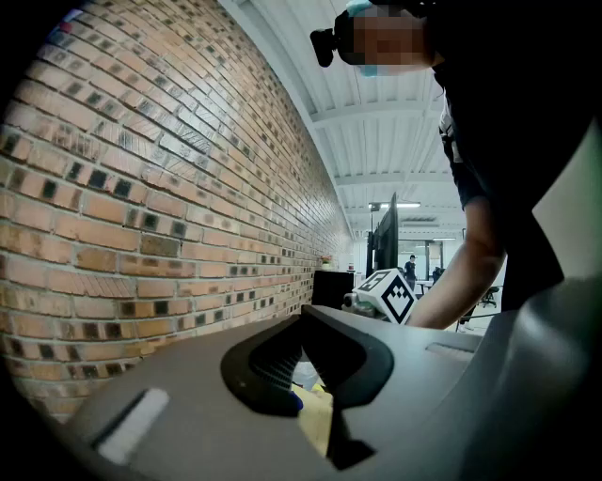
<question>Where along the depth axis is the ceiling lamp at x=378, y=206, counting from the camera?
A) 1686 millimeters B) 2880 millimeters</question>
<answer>A)</answer>
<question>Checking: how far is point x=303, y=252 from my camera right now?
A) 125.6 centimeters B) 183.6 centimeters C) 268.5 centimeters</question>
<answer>A)</answer>
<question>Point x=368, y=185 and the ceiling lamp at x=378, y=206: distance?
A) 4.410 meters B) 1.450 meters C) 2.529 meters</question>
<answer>B)</answer>
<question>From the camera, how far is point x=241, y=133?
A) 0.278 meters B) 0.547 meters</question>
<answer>B)</answer>
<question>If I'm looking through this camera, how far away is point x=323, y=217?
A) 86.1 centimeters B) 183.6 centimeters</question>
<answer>B)</answer>
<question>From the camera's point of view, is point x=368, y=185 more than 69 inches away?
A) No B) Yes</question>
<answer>B)</answer>
